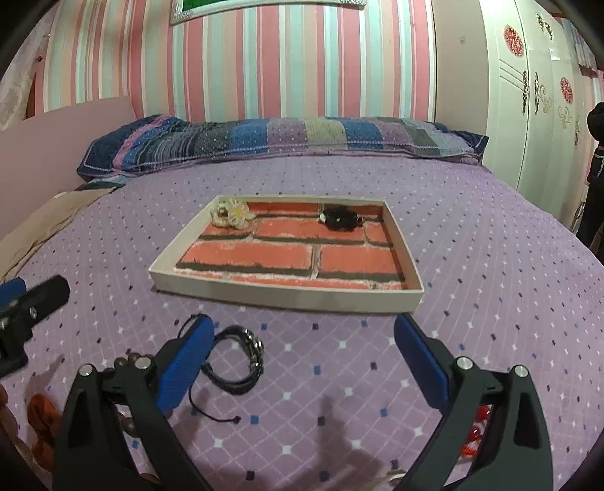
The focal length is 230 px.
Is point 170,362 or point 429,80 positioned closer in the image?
point 170,362

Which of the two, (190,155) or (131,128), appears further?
(131,128)

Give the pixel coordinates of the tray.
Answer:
(287, 297)

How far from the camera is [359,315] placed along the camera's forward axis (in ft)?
0.804

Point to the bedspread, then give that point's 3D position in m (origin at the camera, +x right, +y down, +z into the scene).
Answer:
[472,264], at (0.276, 0.028, 0.304)

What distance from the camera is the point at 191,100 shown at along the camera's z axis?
1269mm

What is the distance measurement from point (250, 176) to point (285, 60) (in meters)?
1.121

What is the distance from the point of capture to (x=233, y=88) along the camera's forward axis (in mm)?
1254

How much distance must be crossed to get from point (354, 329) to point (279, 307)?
3.43 inches

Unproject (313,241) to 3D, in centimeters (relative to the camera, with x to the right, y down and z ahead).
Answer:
(1.6, -0.9, 36.5)

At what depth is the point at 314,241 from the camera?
0.365 meters

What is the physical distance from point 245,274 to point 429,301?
0.242m

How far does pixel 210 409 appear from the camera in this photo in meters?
0.153

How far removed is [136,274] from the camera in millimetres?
301

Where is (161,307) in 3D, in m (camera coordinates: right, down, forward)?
(-0.179, 0.076, 0.250)

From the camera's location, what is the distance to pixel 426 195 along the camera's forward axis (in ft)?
1.787

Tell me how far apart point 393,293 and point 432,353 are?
159 millimetres

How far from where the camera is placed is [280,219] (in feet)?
1.395

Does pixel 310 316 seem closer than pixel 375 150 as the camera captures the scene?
Yes
